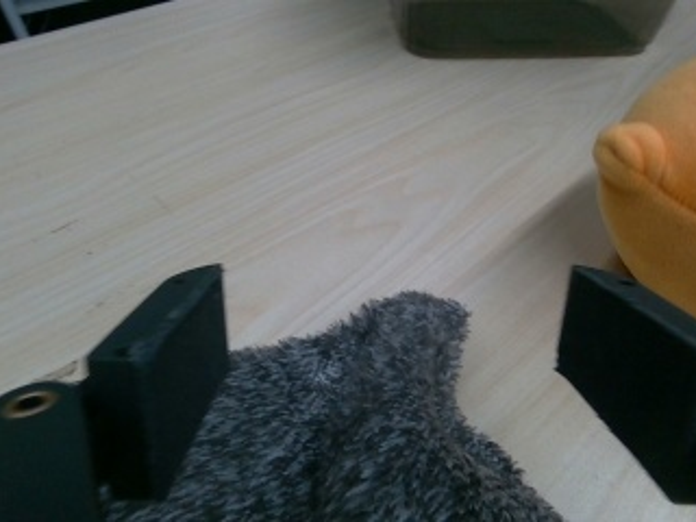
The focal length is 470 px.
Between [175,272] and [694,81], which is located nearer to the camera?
[694,81]

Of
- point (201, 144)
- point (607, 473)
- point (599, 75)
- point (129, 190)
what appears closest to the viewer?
point (607, 473)

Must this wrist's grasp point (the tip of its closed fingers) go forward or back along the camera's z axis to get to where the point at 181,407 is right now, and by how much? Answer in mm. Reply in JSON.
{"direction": "back", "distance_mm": 38}

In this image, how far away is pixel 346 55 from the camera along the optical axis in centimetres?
36.2

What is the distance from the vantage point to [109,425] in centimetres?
6.5

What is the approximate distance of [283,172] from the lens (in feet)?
0.856

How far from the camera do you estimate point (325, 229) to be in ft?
0.754

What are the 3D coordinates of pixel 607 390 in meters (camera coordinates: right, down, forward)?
(0.047, 0.023, 0.084)

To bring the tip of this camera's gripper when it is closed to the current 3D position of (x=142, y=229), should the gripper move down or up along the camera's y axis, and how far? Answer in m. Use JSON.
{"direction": "up", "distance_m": 0.023}

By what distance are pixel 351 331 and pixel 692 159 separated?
0.121 metres

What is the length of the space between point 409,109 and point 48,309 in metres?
0.231

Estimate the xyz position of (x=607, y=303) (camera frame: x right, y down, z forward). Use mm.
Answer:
(47, 8, 84)

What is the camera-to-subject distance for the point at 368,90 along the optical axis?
325mm

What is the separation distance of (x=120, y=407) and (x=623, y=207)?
162 mm

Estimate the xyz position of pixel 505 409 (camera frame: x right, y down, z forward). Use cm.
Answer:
(5.6, 5.3, 16.6)

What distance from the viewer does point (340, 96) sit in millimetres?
319

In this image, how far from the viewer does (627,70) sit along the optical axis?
0.345 m

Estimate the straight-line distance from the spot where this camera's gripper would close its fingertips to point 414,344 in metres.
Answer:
0.032

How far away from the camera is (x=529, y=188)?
0.251 metres

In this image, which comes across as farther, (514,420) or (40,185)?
(40,185)

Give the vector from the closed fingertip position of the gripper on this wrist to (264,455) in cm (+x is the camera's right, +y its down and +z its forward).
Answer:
(-3.4, 4.8, 2.1)

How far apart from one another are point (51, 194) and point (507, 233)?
23.6cm

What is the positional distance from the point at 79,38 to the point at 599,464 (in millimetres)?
462

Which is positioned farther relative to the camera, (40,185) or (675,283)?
(40,185)

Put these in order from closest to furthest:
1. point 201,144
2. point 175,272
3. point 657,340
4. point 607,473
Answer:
point 657,340, point 607,473, point 175,272, point 201,144

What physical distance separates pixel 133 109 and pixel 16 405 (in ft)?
0.957

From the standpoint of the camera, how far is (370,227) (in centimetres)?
23.0
